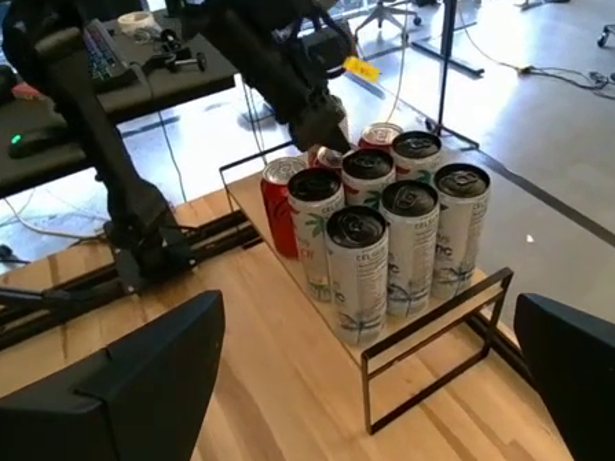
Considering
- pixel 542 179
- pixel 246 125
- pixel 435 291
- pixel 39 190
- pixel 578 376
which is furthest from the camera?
pixel 246 125

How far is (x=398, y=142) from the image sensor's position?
0.489 m

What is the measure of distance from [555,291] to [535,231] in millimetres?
343

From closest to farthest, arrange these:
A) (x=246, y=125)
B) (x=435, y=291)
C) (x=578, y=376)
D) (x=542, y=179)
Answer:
(x=578, y=376) → (x=435, y=291) → (x=542, y=179) → (x=246, y=125)

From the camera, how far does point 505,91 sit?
2938 millimetres

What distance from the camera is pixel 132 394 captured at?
0.067m

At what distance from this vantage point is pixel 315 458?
0.541m

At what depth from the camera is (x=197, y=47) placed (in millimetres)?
1151

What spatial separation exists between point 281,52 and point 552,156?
236.7 centimetres

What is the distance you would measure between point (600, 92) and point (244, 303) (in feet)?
10.049

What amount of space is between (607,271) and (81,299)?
6.185ft

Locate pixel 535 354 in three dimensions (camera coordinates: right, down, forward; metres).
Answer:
(0.051, 0.027, 0.095)

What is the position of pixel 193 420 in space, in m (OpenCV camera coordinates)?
(-0.022, 0.037, 0.089)

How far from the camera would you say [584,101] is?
273.9 centimetres

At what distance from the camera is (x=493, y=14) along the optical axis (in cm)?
395.6

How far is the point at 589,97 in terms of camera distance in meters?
2.773

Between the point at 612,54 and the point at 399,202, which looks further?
the point at 612,54

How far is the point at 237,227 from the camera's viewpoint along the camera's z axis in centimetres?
86.1

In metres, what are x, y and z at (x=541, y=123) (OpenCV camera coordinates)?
(1.422, -0.652, 2.608)

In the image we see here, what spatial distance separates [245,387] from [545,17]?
14.519ft

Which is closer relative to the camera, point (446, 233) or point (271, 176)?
point (446, 233)

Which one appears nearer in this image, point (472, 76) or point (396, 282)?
point (396, 282)

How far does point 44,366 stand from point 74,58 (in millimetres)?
448
